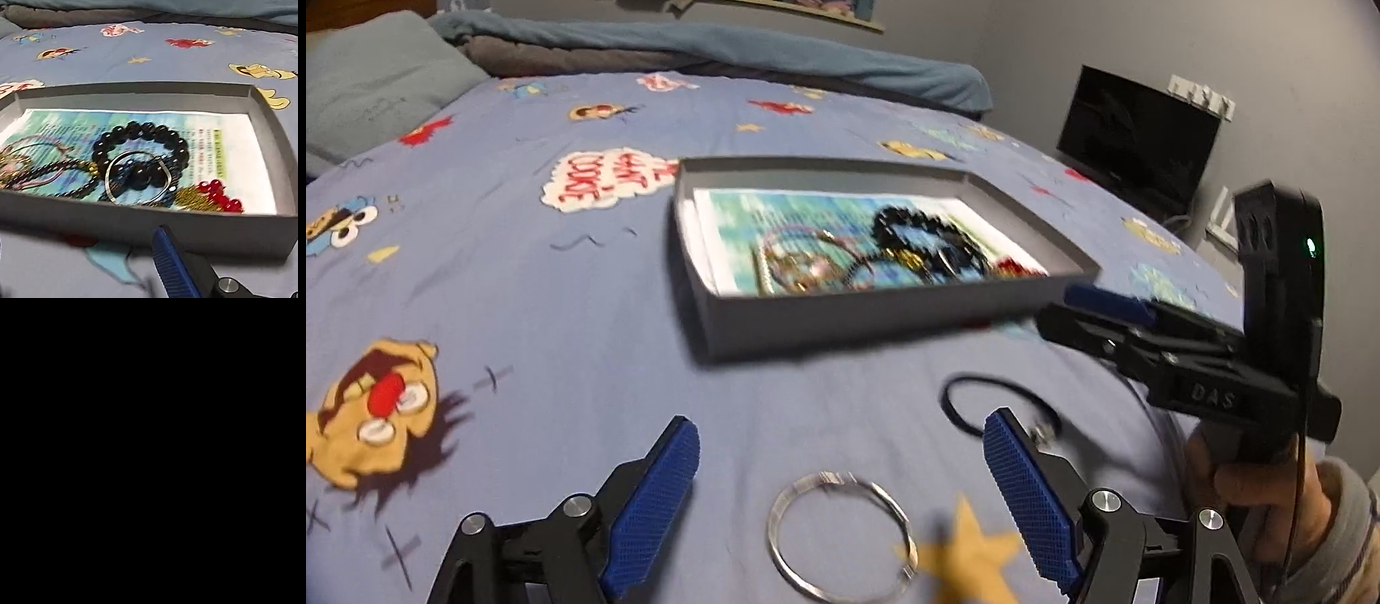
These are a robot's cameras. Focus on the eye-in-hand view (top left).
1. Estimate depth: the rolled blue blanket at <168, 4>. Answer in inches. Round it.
40
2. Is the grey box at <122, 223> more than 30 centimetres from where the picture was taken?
no
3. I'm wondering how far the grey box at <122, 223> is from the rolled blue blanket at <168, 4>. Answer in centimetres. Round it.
106
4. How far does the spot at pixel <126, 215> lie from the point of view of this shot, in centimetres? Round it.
14
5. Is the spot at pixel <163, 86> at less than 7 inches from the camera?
no
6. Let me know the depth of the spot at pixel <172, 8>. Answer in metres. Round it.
1.01
